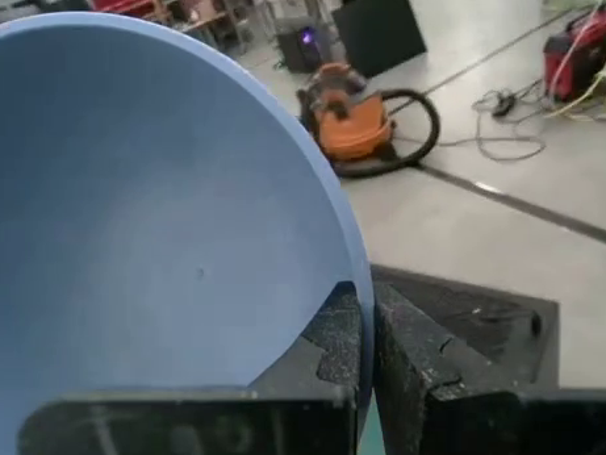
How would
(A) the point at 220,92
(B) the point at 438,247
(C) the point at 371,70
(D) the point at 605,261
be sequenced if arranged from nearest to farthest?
(A) the point at 220,92
(D) the point at 605,261
(B) the point at 438,247
(C) the point at 371,70

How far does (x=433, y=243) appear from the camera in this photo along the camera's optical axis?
1.97 meters

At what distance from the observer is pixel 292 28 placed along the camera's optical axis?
4.33 meters

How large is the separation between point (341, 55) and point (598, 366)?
10.142 ft

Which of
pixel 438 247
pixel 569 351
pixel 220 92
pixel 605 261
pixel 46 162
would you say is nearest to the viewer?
pixel 220 92

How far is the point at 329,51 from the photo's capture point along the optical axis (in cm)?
364.8

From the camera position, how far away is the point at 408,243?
2.03m

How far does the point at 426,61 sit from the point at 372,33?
54.4 cm

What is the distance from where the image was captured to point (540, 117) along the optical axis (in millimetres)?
2541

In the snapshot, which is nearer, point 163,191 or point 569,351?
point 163,191

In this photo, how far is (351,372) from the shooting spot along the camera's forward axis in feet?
0.22

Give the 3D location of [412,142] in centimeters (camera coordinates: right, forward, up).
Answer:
(69.8, 269.1, 54.1)

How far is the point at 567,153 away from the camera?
219.7 cm

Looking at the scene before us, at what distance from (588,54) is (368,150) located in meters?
1.38

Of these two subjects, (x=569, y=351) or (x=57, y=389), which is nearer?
(x=57, y=389)

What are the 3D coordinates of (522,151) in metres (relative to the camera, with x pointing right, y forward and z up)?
(1.229, 2.320, 0.423)

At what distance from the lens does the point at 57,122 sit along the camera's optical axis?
13.1 cm

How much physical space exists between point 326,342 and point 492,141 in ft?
8.96

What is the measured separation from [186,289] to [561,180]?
2312mm

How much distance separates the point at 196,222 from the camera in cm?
14.1

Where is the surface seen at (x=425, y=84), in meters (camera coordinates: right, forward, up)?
(0.978, 3.356, 1.138)

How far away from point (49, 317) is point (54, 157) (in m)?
0.06

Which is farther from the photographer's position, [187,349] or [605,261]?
[605,261]
